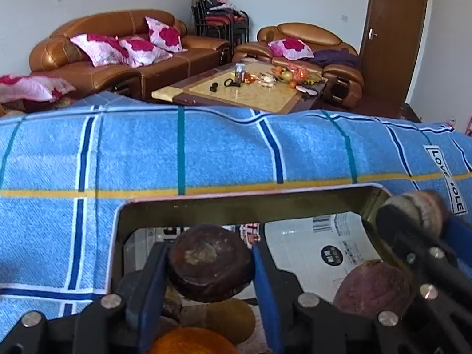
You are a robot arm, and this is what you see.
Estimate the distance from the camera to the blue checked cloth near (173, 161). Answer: 209 mm
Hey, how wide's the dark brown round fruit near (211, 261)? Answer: 35 mm
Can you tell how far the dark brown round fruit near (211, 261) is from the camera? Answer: 108 mm
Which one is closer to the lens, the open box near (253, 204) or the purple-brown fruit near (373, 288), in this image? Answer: the purple-brown fruit
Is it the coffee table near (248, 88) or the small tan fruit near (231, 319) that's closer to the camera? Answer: the small tan fruit
